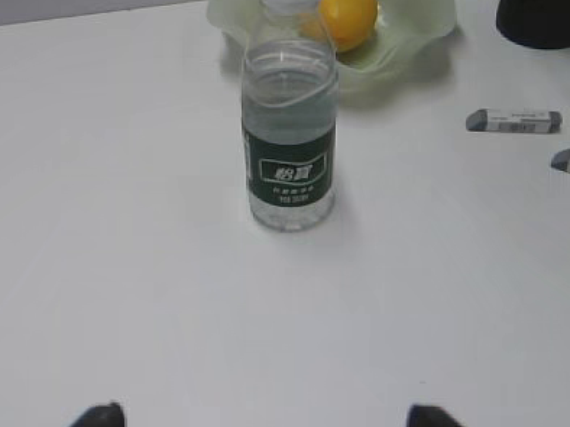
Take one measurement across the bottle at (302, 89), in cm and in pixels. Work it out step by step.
Actual size ≈ 5.6 cm
Edge pixels: (240, 89), (337, 89)
Apparent size = 337 - 240 = 97 px
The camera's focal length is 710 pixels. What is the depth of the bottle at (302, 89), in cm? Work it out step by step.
Depth = focal length × actual size / apparent size = 710 × 5.6 / 97 = 41.0 cm
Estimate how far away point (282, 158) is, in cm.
43.1
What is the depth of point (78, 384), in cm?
41.1
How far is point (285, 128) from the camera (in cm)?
41.8
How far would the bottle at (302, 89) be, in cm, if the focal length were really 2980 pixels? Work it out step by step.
Depth = focal length × actual size / apparent size = 2980 × 5.6 / 97 = 172.0 cm
